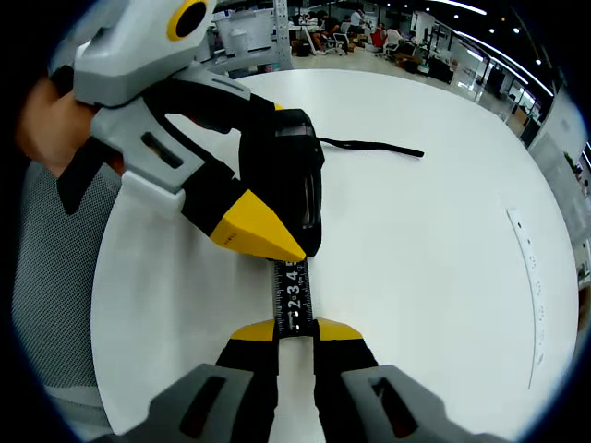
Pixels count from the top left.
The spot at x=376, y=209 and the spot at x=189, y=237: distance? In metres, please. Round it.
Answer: They're about 0.17 m apart.
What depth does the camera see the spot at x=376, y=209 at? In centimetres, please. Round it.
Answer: About 16 cm.
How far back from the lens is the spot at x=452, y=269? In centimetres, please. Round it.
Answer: 13 cm from the camera.
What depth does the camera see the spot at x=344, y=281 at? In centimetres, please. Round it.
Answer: Close to 13 cm.
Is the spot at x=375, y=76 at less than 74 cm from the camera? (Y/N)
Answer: Y.
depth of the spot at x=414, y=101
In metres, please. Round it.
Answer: 0.28 m, roughly.
